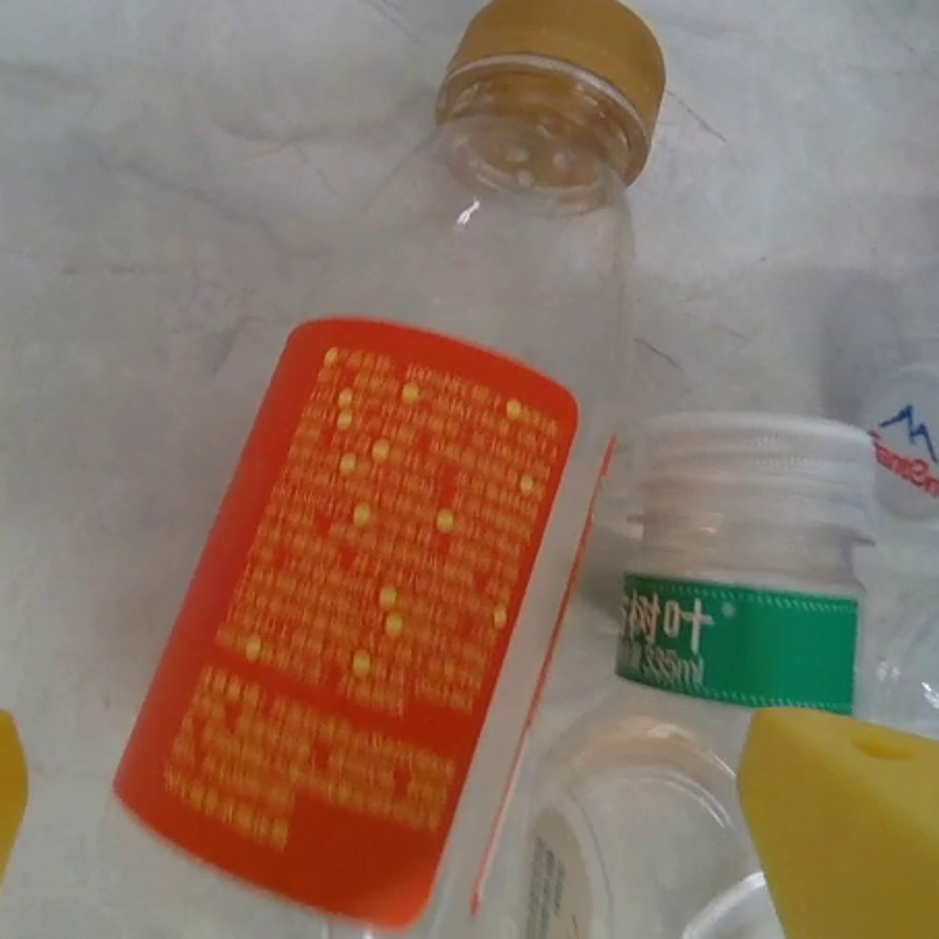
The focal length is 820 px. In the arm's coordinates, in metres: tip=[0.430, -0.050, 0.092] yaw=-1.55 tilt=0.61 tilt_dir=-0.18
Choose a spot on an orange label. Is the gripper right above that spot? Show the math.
Orange label: at (311, 722)
Going straight down, the gripper lands at: (371, 735)
Gap right in the image ≈ -0.008 m
Gap up in the image ≈ 0.001 m
Image right, in the arm's axes = (cos(yaw), sin(yaw)) = (cos(-1.55), sin(-1.55)) = (0.021, -1.000)
Image up, in the arm's axes = (-sin(yaw), cos(yaw)) = (1.000, 0.021)
Move = gap right × image right + gap up × image up = -0.008 × (0.021, -1.000) + 0.001 × (1.000, 0.021) = (0.001, 0.008) m
Goal = tip + move = (0.430, -0.050) + (0.001, 0.008) = (0.431, -0.042) m
Length of the move = √(0.001² + 0.008²) = 0.008 m
Lined up (within 0.02 m)? 0.008 < 0.02, so yes
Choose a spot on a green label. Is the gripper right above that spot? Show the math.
Green label: at (751, 648)
Going straight down, the gripper lands at: (371, 735)
Gap right in the image ≈ 0.062 m
Gap up in the image ≈ 0.008 m
Image right, in the arm's axes = (cos(yaw), sin(yaw)) = (cos(-1.55), sin(-1.55)) = (0.021, -1.000)
Image up, in the arm's axes = (-sin(yaw), cos(yaw)) = (1.000, 0.021)
Move = gap right × image right + gap up × image up = 0.062 × (0.021, -1.000) + 0.008 × (1.000, 0.021) = (0.009, -0.062) m
Goal = tip + move = (0.430, -0.050) + (0.009, -0.062) = (0.439, -0.112) m
Length of the move = √(0.009² + (-0.062)²) = 0.063 m
Lined up (within 0.02 m)? 0.063 ≥ 0.02, so no
